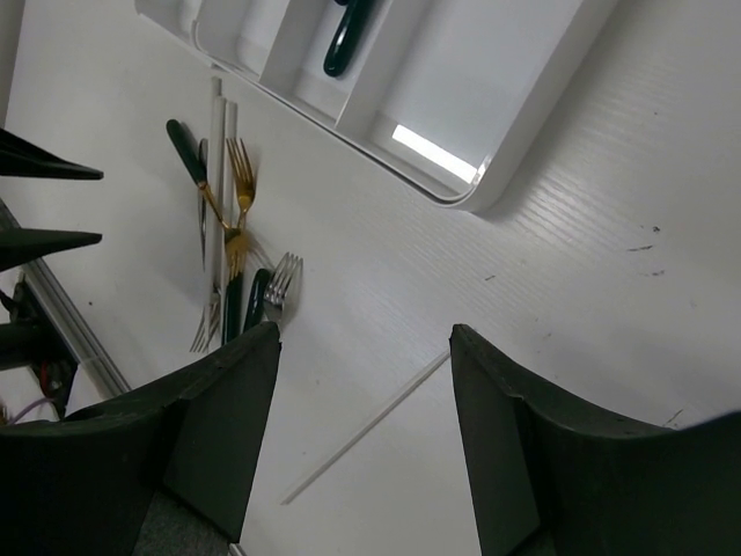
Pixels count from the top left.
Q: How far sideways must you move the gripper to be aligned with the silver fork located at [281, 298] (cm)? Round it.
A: 7 cm left
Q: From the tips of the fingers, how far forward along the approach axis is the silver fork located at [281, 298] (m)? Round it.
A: 0.14 m
